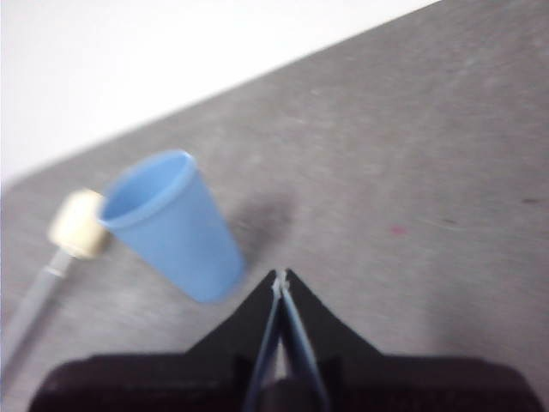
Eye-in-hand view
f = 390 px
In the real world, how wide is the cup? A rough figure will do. 7 centimeters
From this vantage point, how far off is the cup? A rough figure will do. 26 centimeters
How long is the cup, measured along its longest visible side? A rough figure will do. 13 centimeters
